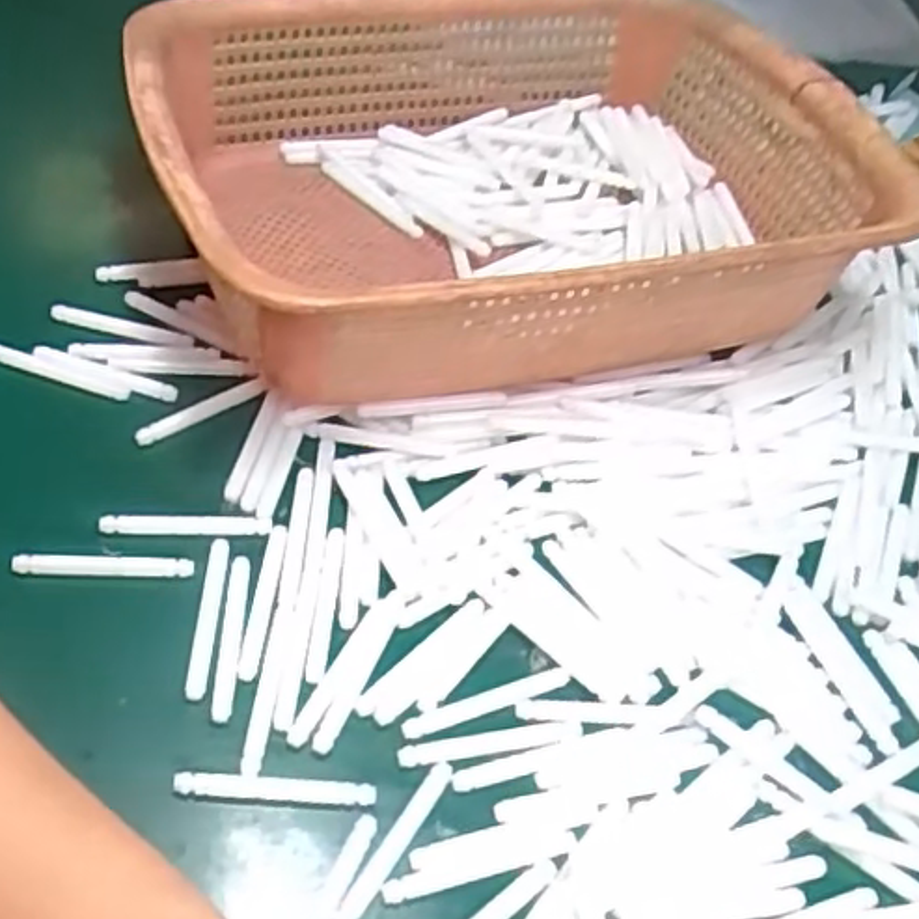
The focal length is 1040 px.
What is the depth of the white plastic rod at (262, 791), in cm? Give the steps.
Opposite edges: (172, 782), (376, 795)
Physical size ≈ 5.9 cm
Apparent size = √((376 − 172)² + (795 − 782)²) = 204 px
Depth = focal length × physical size / apparent size = 1040 × 5.9 / 204 = 30.1 cm
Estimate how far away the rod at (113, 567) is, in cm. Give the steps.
Opposite edges: (10, 565), (194, 568)
Physical size ≈ 6.1 cm
Apparent size = √((194 − 10)² + (568 − 565)²) = 184 px
Depth = focal length × physical size / apparent size = 1040 × 6.1 / 184 = 34.5 cm
